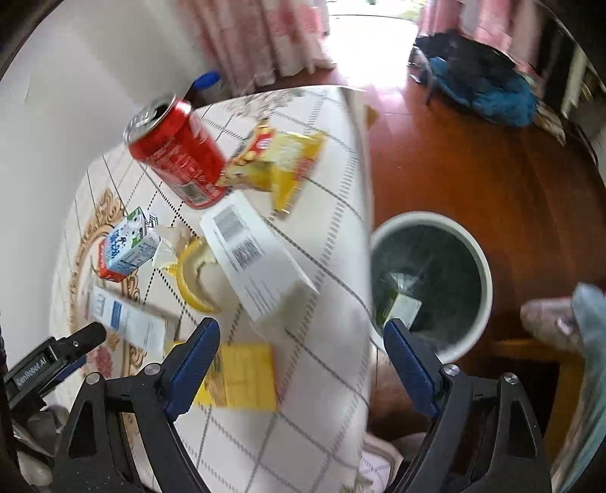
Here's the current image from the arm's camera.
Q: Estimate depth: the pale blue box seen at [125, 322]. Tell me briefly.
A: Its depth is about 17.1 centimetres.
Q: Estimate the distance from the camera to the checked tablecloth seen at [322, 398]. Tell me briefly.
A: Around 15.7 centimetres.
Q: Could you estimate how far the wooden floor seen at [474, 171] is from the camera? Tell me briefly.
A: That's 62.6 centimetres.
